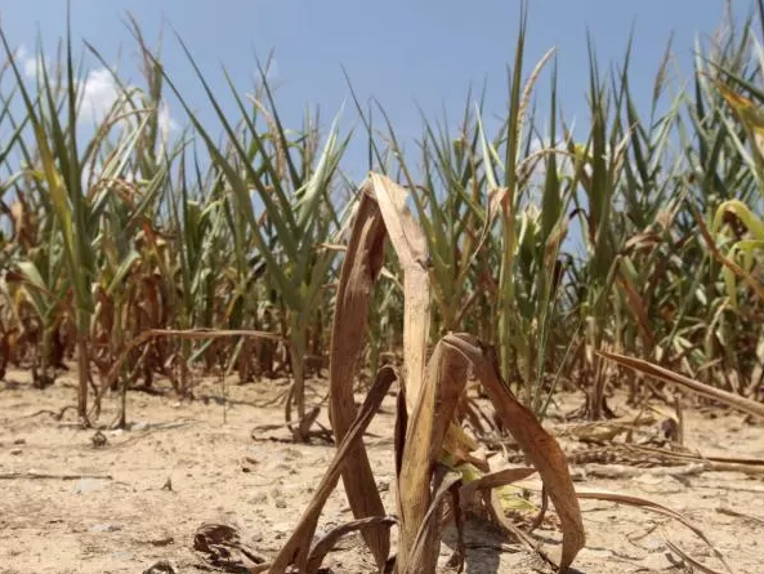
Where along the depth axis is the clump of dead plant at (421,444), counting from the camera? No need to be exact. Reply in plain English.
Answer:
Close to 812 millimeters.
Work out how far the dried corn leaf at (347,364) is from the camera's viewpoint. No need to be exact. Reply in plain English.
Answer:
It's about 896 millimeters away.
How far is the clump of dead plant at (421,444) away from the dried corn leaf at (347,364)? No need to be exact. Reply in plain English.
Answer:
About 114 millimeters apart.
